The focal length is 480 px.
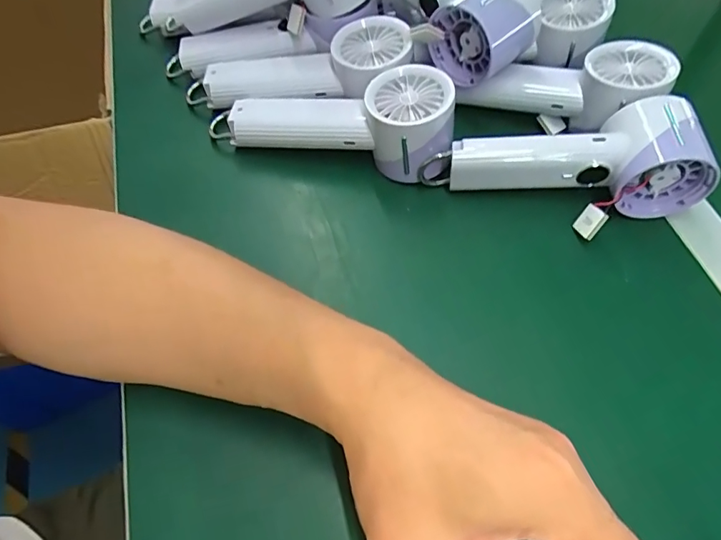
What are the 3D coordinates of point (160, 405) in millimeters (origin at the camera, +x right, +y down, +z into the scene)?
(-118, 80, 282)

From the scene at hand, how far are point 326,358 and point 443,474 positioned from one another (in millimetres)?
69

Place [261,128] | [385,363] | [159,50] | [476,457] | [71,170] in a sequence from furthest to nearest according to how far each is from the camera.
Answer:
1. [159,50]
2. [71,170]
3. [261,128]
4. [385,363]
5. [476,457]

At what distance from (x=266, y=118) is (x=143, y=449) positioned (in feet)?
0.82

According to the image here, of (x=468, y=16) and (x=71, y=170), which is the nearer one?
(x=468, y=16)

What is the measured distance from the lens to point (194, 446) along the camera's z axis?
27.8 centimetres

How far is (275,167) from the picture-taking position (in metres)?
0.39

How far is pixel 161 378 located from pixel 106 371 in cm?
3.1

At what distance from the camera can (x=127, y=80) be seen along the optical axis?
0.49m

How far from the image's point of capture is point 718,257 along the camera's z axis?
34.0cm

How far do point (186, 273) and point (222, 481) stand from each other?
4.84 inches

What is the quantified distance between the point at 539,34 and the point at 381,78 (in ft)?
0.45

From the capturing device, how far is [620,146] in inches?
12.88

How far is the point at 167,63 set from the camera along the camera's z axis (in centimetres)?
43.6

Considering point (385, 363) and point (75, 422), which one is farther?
point (75, 422)

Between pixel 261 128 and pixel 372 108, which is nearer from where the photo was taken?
pixel 372 108

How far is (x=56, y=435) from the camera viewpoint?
1.02 meters

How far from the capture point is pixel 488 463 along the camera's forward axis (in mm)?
179

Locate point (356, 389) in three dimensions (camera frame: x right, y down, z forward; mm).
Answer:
(-2, 51, 203)

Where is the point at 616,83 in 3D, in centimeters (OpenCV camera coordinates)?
(18.4, -13.4, 34.3)

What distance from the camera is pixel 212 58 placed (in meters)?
0.42

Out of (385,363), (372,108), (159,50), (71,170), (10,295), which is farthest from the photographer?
(159,50)

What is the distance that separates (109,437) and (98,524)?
0.75 meters
